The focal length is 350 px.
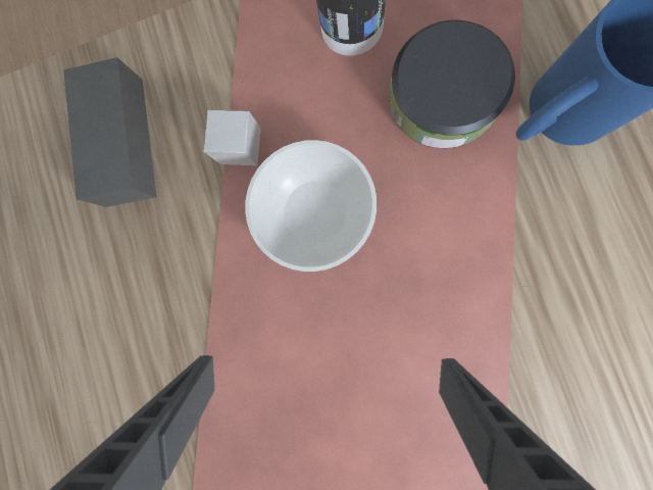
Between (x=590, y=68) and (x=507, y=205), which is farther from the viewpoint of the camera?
(x=507, y=205)

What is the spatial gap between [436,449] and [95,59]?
0.434 meters

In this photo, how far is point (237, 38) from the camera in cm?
30.4

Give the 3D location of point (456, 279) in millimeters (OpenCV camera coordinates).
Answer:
(99, 26, 269)

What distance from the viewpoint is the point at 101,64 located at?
11.06 inches

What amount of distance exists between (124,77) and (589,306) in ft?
1.314

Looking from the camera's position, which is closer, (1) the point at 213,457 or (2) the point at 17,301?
(1) the point at 213,457

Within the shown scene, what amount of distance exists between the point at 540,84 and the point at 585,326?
7.11 inches

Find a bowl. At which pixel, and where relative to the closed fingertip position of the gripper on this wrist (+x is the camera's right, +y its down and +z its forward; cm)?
[310, 205], offset (-1.3, -8.3, 13.9)

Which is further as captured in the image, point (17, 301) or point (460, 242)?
point (17, 301)

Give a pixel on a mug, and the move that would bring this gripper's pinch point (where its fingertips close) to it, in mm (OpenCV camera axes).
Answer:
(597, 79), offset (155, -147, 60)

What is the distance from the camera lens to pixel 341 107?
29.0 cm

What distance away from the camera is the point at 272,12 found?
0.993 feet

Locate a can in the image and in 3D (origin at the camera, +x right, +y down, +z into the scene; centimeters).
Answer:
(450, 83), at (8.7, -11.3, 24.7)

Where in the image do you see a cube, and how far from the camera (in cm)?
[232, 137], 26.3 cm

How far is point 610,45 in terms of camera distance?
244 mm

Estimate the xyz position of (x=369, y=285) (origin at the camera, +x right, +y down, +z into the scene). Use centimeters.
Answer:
(3.4, 3.1, 27.6)

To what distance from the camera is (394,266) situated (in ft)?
0.902

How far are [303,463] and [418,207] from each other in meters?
0.216

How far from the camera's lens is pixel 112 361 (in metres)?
0.294

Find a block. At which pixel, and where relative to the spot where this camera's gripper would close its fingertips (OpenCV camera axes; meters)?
[108, 134], offset (-0.170, -0.138, 0.133)

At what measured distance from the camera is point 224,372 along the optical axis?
11.10 inches
